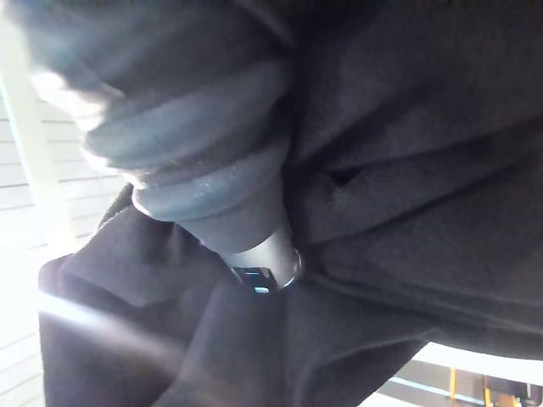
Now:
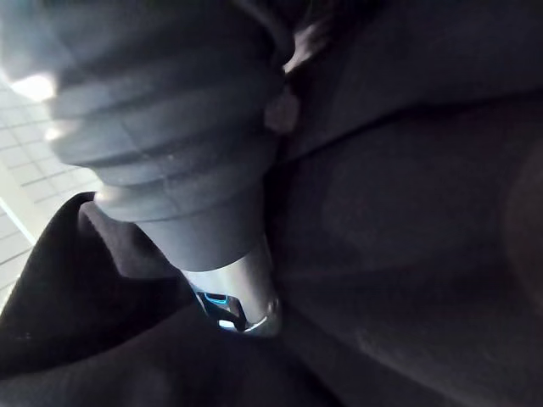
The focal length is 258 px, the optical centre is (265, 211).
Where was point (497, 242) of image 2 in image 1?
on the gripper
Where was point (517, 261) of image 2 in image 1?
on the gripper
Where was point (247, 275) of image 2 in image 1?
moved
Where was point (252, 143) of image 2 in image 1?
on the gripper
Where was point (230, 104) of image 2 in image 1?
on the gripper
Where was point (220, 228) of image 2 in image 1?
moved
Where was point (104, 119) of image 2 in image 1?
moved
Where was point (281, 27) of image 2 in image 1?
on the gripper
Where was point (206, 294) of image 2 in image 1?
on the gripper
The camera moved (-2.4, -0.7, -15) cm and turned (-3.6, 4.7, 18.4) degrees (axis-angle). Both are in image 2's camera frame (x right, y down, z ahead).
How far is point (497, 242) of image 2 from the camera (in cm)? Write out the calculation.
In image 1: it moves with the camera, so can't triangulate
Depth by eye ≈ 5.3 cm
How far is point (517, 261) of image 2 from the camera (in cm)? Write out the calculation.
In image 1: it moves with the camera, so can't triangulate
Depth by eye ≈ 5.0 cm
